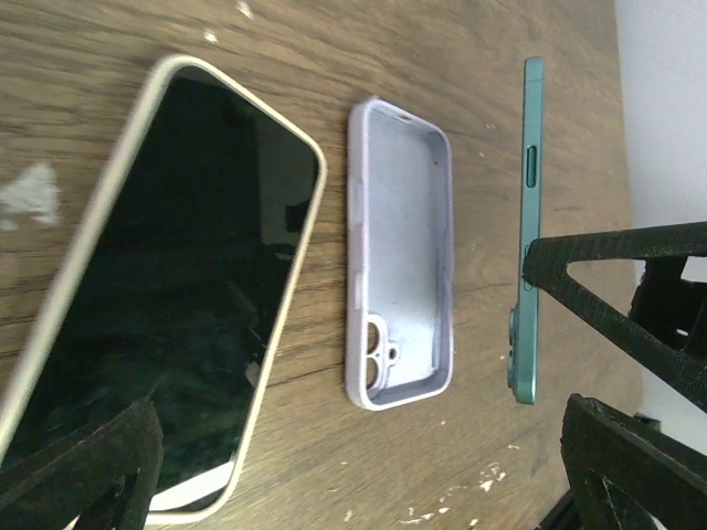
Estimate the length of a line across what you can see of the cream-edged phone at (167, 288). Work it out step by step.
True size ~ 7.7 cm
Opposite edges: (69, 251), (281, 331)
Size in pixels = sqrt((281 - 69)**2 + (331 - 251)**2) = 227 px
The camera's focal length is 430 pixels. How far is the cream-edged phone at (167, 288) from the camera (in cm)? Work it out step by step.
Distance from the camera = focal length * true size / size in pixels = 430 * 7.7 / 227 = 14.6 cm
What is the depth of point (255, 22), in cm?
18.2
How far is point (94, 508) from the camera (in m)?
0.080
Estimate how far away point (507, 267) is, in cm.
32.1
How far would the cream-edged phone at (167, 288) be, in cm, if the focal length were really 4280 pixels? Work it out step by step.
Distance from the camera = focal length * true size / size in pixels = 4280 * 7.7 / 227 = 145.2 cm
